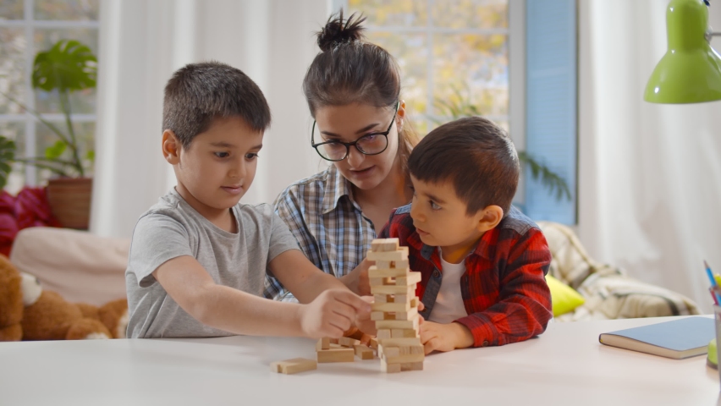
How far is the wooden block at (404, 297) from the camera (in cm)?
100.8
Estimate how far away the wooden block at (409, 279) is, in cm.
101.2
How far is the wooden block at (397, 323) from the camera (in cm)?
102.5
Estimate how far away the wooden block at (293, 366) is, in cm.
103.2
